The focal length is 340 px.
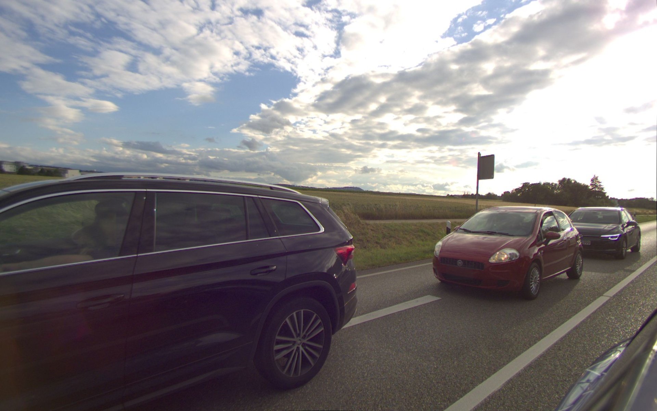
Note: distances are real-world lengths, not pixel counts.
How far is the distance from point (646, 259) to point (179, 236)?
12.2 metres

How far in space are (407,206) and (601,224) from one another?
15323 mm

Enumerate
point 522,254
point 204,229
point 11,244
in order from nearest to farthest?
point 11,244 < point 204,229 < point 522,254

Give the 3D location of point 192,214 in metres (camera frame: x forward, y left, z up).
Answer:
(2.53, 0.98, -0.09)

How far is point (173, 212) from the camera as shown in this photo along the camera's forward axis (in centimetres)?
222

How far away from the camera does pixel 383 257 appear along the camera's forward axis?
934 centimetres

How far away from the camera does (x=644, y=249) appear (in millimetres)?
11532

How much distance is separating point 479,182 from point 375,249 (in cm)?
682

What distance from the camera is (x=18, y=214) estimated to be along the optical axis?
1.83 meters

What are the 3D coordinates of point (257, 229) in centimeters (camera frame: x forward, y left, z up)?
(278, 55, -22)

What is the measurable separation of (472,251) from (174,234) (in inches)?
187

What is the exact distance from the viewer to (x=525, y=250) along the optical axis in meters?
5.37

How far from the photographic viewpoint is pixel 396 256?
30.3 feet

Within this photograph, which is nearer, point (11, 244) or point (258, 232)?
point (11, 244)

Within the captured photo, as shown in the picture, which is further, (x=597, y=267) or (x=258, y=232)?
(x=597, y=267)

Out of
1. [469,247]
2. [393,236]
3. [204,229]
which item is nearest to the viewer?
[204,229]

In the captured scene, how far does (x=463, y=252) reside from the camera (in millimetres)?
5600

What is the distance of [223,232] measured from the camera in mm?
2600

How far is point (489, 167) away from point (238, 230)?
14.5 metres

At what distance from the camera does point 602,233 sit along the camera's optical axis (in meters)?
9.57

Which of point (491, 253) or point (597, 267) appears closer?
point (491, 253)

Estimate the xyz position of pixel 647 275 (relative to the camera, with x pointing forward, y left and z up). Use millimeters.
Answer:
(7149, -6810, -1501)

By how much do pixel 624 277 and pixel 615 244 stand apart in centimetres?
330
